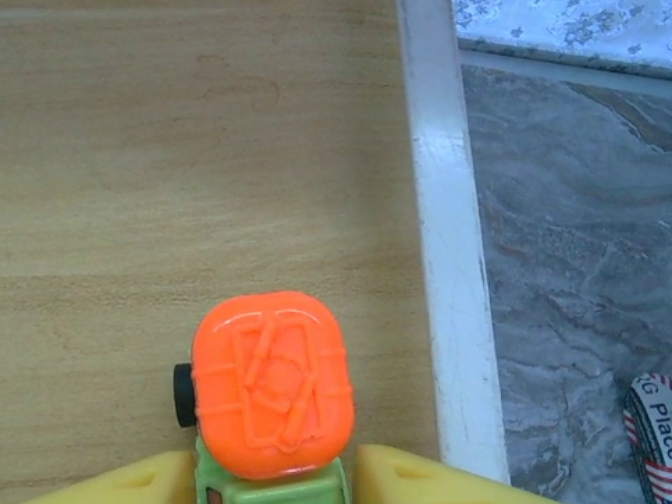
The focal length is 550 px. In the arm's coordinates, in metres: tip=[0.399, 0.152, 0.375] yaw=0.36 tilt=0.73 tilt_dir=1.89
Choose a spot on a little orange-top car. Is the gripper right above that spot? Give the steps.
Little orange-top car: pixel (270, 386)
Going straight down, the gripper lands at: (275, 473)
Error right in the picture ≈ 0.000 m
Error up in the picture ≈ 0.014 m
Picture right, in the arm's axes = (cos(yaw), sin(yaw)) = (cos(0.36), sin(0.36)) = (0.936, 0.352)
Picture up, in the arm's axes = (-sin(yaw), cos(yaw)) = (-0.352, 0.936)
Move = error right · picture right + error up · picture up = 0.000 · (0.936, 0.352) + 0.014 · (-0.352, 0.936) = (-0.005, 0.013) m
New position = tip + move = (0.399, 0.152) + (-0.005, 0.013) = (0.394, 0.165) m
Length of the move = √((-0.005)² + 0.013²) = 0.014 m
Lined up (within 0.02 m)? 0.014 < 0.02, so yes
